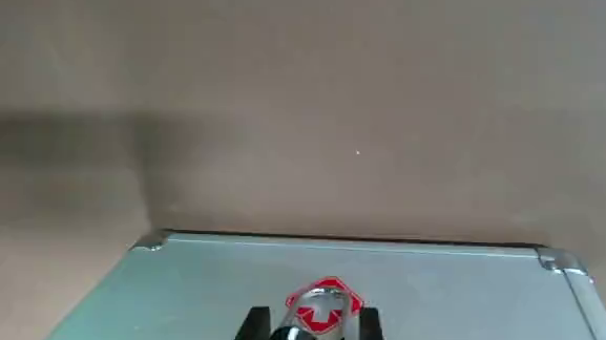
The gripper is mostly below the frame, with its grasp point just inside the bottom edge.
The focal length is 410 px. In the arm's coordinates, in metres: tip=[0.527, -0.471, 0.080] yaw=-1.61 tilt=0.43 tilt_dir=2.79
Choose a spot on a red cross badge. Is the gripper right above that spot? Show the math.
Red cross badge: at (324, 302)
Spot straight below the gripper: (318, 321)
Offset right in the image ≈ 0.000 m
Offset up in the image ≈ 0.001 m
Image right, in the arm's axes = (cos(yaw), sin(yaw)) = (cos(-1.61), sin(-1.61)) = (-0.039, -0.999)
Image up, in the arm's axes = (-sin(yaw), cos(yaw)) = (0.999, -0.039)
Move = offset right * image right + offset up * image up = 0.000 * (-0.039, -0.999) + 0.001 * (0.999, -0.039) = (0.001, 0.000) m
Goal = tip + move = (0.527, -0.471) + (0.001, 0.000) = (0.528, -0.471) m
Length of the move = sqrt(0.001^2 + 0.000^2) = 0.001 m
Lined up (within 0.02 m)? 0.001 < 0.02, so yes
